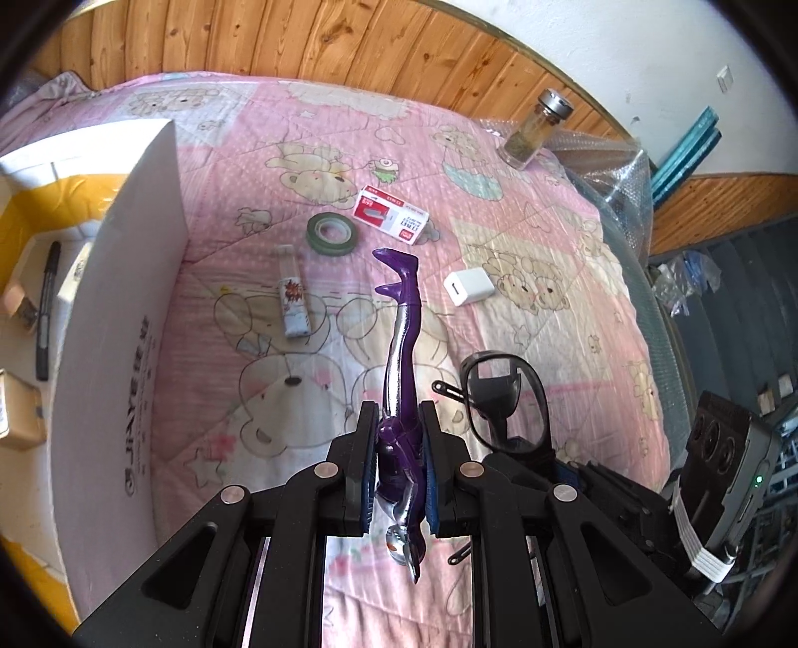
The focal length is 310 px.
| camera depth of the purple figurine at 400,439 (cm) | 9.7 |
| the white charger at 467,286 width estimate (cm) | 3.2 |
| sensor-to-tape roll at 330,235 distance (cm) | 26.7 |
